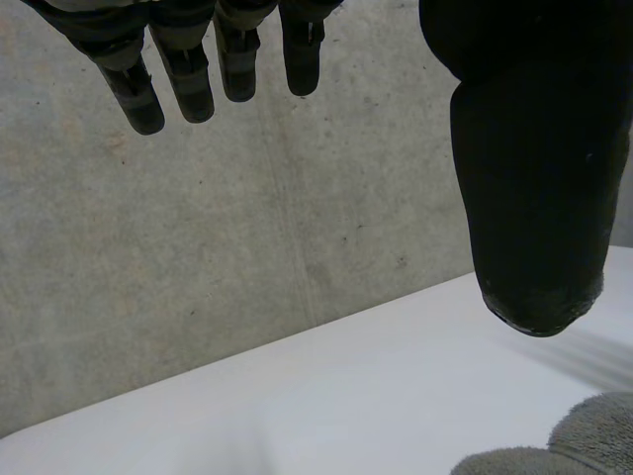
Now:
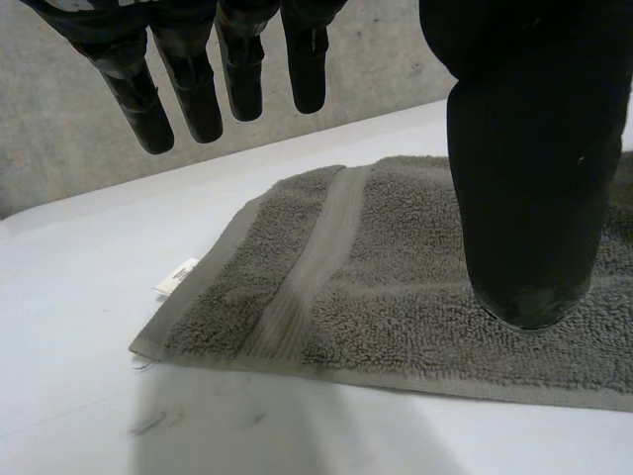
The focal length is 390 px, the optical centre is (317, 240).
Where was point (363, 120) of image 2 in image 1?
[353, 314]
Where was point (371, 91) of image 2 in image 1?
[360, 286]
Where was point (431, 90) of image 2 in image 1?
[418, 279]
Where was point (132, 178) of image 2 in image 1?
[120, 392]
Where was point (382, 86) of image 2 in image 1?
[370, 281]
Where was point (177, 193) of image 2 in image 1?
[160, 431]
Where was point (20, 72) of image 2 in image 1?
[23, 305]
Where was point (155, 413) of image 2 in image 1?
out of view
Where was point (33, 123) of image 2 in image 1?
[28, 349]
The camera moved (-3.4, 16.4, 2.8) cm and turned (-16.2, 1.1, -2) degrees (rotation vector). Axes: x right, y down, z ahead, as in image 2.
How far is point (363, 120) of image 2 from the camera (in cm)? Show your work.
In image 1: (353, 314)
Lens distortion: small
Without the rotation = (353, 314) rotated by (16.2, -1.1, 2) degrees = (344, 204)
Disparity in y = 204 - 120 = 84 px
Pixels from centre = 204 - 240 = -36 px
Depth = (focal length × move down - pixels from centre × move ahead) / disparity = (390 × 16.4 - (-36) × 2.8) / 84 = (6396 - (-100.8)) / 84 = 6496.8 / 84 = 77.3 cm
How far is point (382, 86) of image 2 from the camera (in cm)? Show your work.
In image 1: (370, 281)
Lens distortion: small
Without the rotation = (370, 281) rotated by (16.2, -1.1, 2) degrees = (363, 172)
Disparity in y = 172 - 86 = 86 px
Pixels from centre = 172 - 240 = -68 px
Depth = (focal length × move down - pixels from centre × move ahead) / disparity = (390 × 16.4 - (-68) × 2.8) / 86 = (6396 - (-190.4)) / 86 = 6586.4 / 86 = 76.6 cm
